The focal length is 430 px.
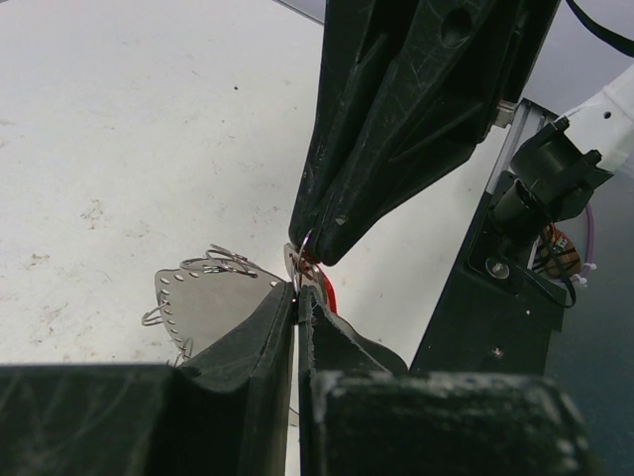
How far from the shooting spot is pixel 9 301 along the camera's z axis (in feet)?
1.204

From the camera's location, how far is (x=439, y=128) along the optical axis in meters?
0.147

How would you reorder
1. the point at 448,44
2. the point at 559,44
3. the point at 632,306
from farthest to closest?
the point at 559,44 > the point at 632,306 > the point at 448,44

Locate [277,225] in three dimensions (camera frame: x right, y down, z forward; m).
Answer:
(-0.044, -0.014, 0.479)

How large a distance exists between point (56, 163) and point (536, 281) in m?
0.562

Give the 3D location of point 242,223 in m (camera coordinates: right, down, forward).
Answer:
(-0.082, -0.016, 0.469)

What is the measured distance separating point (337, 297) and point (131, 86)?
38.4 cm

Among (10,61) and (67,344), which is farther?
(10,61)

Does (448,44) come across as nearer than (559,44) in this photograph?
Yes

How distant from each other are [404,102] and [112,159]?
44.0 centimetres

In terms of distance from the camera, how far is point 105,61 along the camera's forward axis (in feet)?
1.870

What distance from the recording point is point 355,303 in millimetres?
445

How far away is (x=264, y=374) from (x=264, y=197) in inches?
16.97

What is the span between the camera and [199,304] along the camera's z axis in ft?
0.548

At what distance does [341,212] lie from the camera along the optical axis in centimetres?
13.7

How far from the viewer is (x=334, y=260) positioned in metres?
0.144

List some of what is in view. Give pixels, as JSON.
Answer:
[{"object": "silvery loop-rimmed metal keyring", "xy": [202, 296]}, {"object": "tiny red-headed key", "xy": [327, 290]}]

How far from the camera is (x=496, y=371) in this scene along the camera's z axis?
0.431m
